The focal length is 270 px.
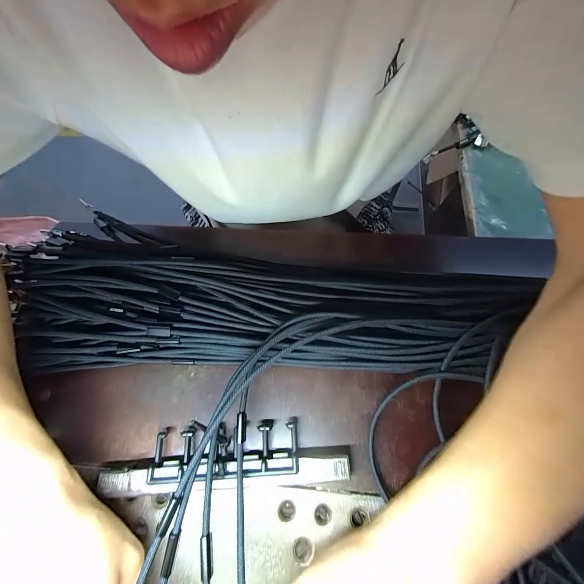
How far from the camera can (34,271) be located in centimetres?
24.4

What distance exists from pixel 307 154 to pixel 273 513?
258 millimetres

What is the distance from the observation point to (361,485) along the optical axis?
0.204 meters

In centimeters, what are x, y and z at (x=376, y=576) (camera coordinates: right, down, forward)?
(4.5, 15.2, 14.6)

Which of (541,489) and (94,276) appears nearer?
(541,489)

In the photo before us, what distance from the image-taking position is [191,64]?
0.084 metres

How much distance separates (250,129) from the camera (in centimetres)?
16.9

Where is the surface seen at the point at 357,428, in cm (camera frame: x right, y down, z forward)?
(5.2, 10.8, 21.8)

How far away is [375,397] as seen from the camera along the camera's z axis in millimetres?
227

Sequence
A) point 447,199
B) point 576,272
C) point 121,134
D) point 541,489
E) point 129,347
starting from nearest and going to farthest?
point 541,489
point 576,272
point 121,134
point 129,347
point 447,199

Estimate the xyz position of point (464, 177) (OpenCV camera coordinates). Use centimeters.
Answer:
(22.6, -15.0, 35.9)

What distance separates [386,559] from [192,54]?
0.237 meters

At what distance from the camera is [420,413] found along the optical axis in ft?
0.719

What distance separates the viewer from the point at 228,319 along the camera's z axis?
23.3 centimetres

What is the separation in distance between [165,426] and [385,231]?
0.468 metres

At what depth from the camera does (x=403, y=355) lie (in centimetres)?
21.1

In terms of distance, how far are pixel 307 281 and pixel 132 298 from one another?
157mm

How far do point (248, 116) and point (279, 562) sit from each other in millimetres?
291

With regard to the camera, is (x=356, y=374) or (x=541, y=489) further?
(x=356, y=374)

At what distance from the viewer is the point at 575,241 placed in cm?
16.2

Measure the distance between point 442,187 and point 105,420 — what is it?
0.923 meters

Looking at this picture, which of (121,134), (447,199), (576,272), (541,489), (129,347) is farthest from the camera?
(447,199)

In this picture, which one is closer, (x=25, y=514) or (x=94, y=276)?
(x=25, y=514)
